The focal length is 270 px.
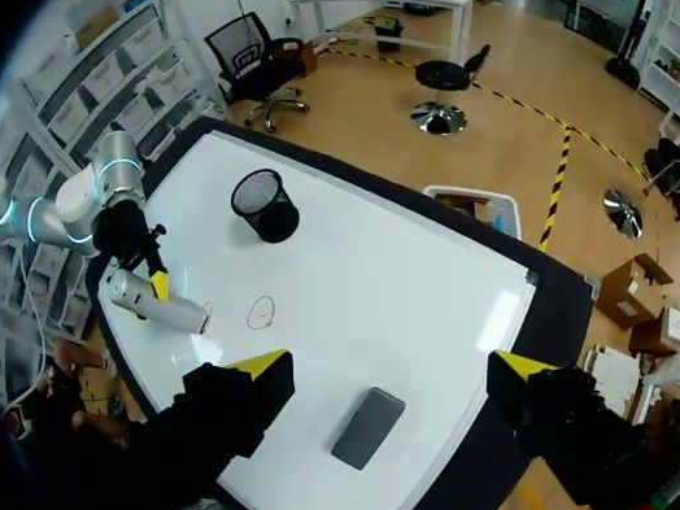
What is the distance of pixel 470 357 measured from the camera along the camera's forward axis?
0.327 m

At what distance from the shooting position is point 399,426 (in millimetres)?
310

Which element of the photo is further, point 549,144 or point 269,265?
point 549,144

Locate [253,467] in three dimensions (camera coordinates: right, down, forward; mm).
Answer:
(-154, 330, 320)

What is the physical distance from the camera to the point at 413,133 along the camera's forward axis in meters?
1.574

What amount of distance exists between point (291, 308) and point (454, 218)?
0.301 m

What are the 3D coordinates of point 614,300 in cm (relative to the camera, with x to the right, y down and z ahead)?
(125.5, 21.8, 77.0)

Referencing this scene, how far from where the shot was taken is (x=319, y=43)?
2379 millimetres

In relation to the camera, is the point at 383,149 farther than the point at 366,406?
Yes

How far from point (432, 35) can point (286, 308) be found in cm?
337.7

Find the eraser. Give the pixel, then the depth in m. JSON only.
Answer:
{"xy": [369, 427], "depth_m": 0.290}

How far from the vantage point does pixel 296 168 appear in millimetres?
534

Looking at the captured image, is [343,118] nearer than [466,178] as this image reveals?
No

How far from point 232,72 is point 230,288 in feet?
6.067

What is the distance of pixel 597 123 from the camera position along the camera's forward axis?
1325 mm

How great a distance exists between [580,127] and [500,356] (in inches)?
95.58

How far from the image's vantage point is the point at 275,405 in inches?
3.47

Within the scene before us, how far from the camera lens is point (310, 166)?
1.733 ft
